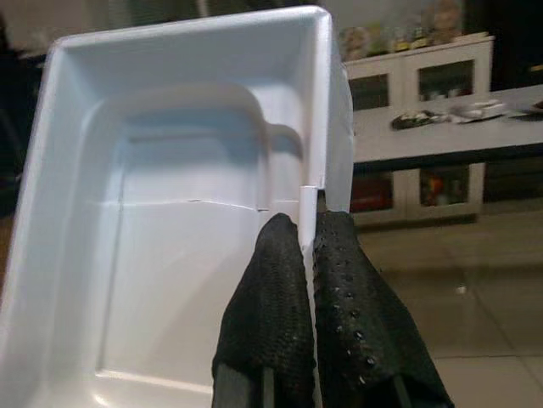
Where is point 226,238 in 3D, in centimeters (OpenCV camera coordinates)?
(-1.6, 1.2, 12.3)

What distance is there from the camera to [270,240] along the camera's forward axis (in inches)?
3.05

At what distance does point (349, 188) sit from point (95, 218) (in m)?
0.095

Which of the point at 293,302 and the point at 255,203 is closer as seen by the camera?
the point at 293,302

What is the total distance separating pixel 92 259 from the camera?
129mm

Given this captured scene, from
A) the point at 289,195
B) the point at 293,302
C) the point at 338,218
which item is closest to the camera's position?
the point at 293,302

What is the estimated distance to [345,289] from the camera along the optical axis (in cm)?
6.1

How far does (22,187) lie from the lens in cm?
11.4

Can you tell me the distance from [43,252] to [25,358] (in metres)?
0.034

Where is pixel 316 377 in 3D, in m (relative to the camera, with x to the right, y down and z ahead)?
(0.008, 0.031, 0.062)

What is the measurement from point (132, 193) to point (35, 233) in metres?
0.036

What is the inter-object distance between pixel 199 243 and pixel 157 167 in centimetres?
3.7

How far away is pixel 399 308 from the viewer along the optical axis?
6.1 centimetres

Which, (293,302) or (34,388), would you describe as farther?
(34,388)

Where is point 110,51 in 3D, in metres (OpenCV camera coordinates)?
(-0.055, -0.052, 0.116)

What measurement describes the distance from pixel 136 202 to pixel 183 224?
0.023 meters

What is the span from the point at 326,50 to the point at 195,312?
95mm

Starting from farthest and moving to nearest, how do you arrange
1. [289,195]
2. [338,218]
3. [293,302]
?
[289,195] → [338,218] → [293,302]

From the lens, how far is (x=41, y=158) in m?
0.116

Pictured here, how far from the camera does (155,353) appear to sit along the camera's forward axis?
0.397 feet

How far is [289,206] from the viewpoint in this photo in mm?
108

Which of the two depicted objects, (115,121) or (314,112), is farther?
(115,121)

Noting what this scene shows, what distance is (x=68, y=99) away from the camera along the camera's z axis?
0.401 ft
